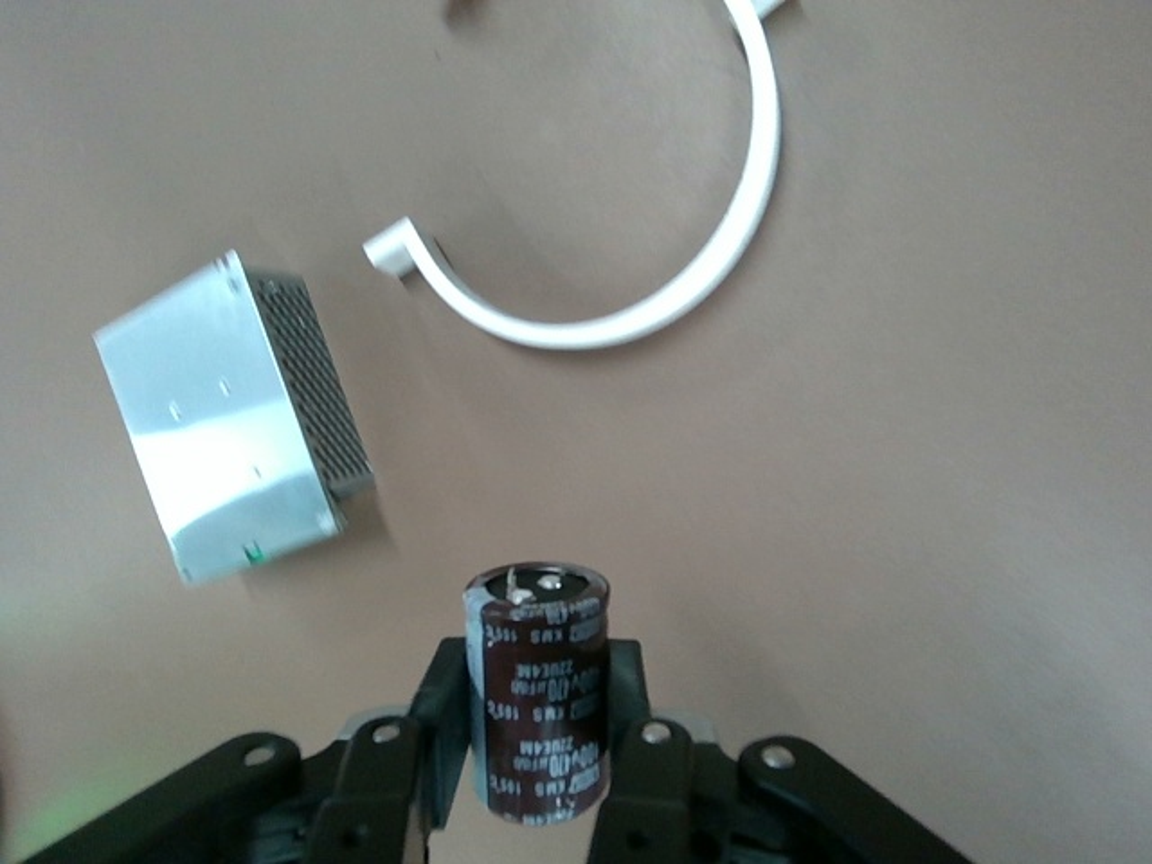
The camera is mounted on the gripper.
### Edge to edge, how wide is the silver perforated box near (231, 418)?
It's about 4.1 inches across.

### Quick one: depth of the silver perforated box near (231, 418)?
It's 12.4 inches away.

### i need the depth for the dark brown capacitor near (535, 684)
Estimated at 5.3 inches.

